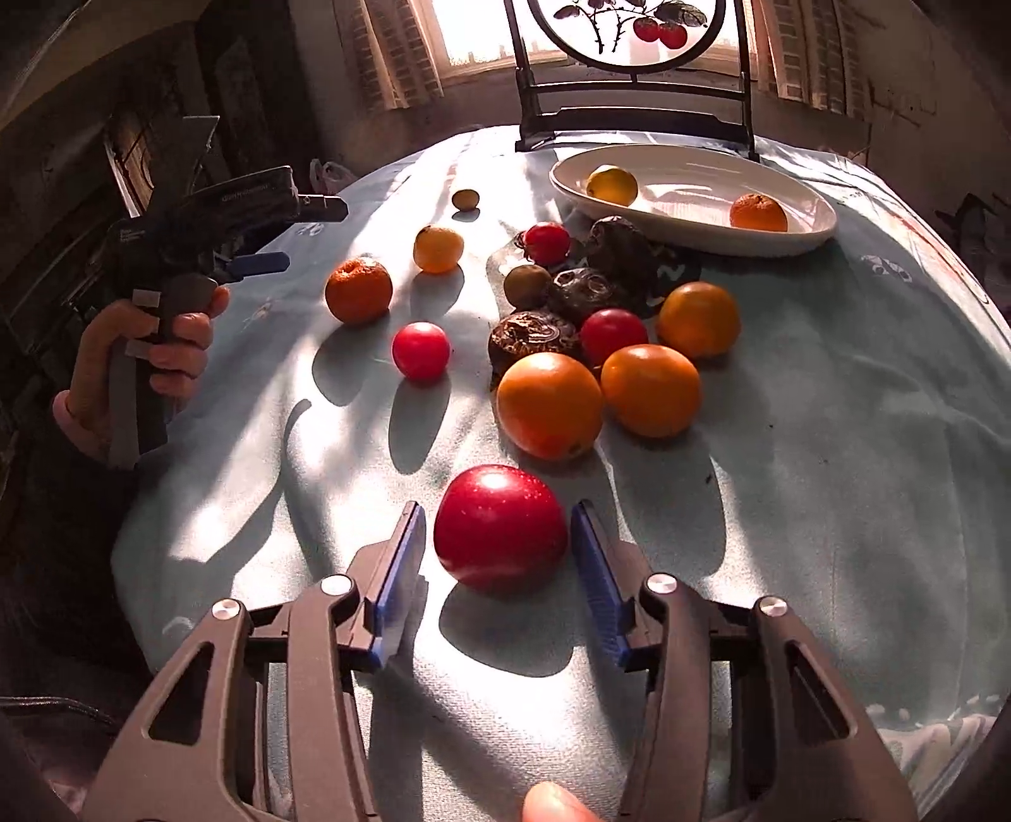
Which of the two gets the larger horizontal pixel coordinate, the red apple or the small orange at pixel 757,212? The small orange
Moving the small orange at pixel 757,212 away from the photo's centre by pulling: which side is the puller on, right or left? Right
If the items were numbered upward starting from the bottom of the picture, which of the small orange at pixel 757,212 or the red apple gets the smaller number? The red apple
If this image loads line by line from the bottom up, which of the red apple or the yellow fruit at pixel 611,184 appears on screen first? The red apple
